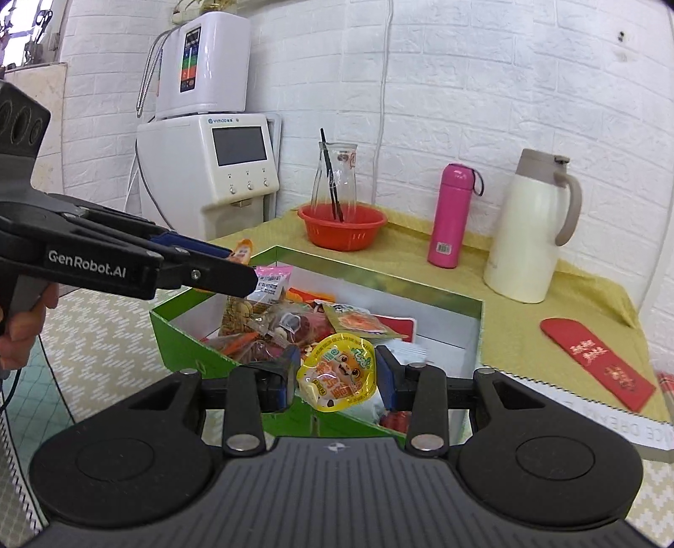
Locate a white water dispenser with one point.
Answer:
(210,165)

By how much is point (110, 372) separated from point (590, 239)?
79.2 cm

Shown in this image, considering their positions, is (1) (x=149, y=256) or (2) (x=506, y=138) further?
(2) (x=506, y=138)

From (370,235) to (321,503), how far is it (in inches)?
23.29

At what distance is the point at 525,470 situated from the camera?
0.041m

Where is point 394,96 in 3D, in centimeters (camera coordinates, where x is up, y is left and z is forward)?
(38.8, -12.4, 60.3)

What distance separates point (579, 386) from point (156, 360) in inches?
19.44

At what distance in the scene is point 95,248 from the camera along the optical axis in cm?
8.8

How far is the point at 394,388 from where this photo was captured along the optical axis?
0.318 ft

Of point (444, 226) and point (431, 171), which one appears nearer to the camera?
point (444, 226)

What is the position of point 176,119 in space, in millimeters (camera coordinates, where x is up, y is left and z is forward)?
(394, 411, 654)

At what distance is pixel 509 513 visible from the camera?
0.106 feet

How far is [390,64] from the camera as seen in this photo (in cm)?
57.9

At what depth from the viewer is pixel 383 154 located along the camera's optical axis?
0.666m

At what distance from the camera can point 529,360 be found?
33.3cm

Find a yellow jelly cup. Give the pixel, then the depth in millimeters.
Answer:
(338,373), 135 millimeters

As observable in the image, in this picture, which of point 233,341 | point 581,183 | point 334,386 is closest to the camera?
point 334,386

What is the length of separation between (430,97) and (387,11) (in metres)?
0.248

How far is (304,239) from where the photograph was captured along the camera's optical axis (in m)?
0.660
